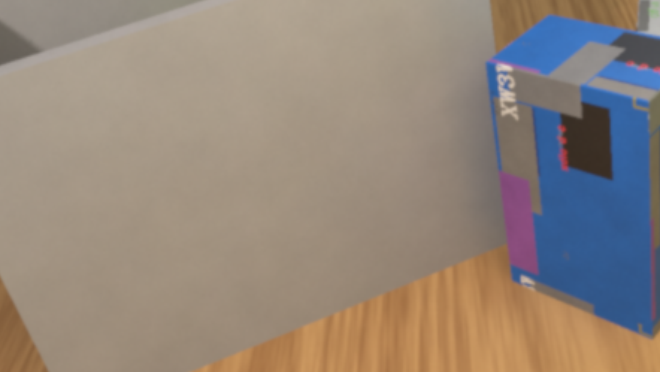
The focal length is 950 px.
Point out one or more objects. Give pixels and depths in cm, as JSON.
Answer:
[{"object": "box", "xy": [604, 166], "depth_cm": 48.7}]

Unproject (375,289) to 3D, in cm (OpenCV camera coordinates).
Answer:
(2.9, 6.5, 60.6)

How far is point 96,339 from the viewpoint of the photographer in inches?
21.74

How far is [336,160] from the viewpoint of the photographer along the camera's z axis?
0.55 m

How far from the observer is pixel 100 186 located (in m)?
0.51

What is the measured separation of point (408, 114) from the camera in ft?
1.80

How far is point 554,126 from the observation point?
0.50m

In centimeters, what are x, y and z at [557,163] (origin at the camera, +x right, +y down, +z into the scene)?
(12.3, -1.2, 51.0)

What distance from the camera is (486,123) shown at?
0.57 meters

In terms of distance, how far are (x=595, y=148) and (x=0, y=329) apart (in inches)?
16.44

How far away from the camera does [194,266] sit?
21.68 inches

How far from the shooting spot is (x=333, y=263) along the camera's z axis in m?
0.58
